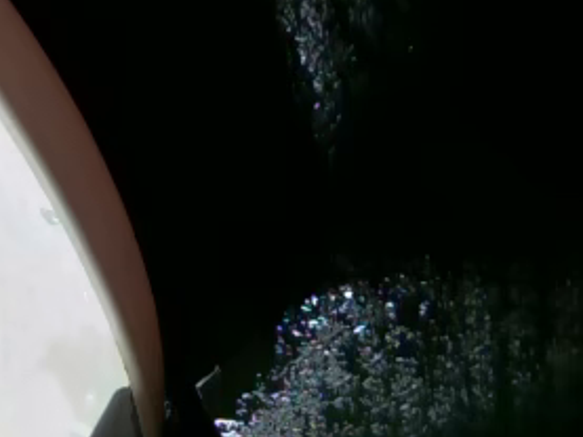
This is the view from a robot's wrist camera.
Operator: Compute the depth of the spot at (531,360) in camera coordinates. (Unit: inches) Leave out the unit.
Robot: 3.8
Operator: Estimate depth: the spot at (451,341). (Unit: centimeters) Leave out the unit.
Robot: 9.6
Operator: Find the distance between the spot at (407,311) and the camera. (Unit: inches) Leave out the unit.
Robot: 3.8
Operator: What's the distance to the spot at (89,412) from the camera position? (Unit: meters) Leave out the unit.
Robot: 0.108
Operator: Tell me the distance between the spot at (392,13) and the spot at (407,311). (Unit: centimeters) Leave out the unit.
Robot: 4.0
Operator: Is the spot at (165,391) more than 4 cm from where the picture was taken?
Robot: Yes.
